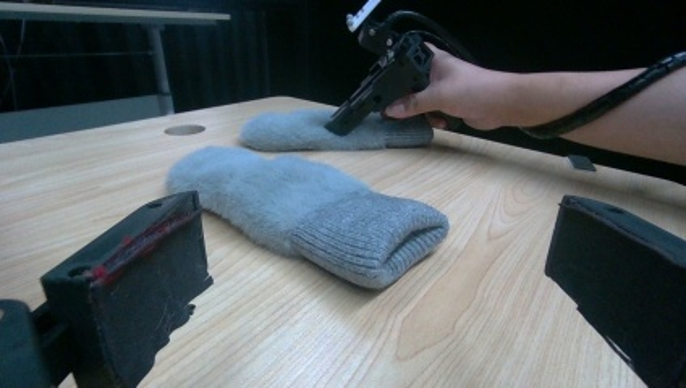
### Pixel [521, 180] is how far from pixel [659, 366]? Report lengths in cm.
30.8 cm

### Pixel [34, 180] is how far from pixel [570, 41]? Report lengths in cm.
65.7 cm

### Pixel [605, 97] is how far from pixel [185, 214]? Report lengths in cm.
33.8 cm

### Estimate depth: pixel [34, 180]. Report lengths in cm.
30.4 cm

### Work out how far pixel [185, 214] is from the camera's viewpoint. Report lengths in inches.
3.2 in

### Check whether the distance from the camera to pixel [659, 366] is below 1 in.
No

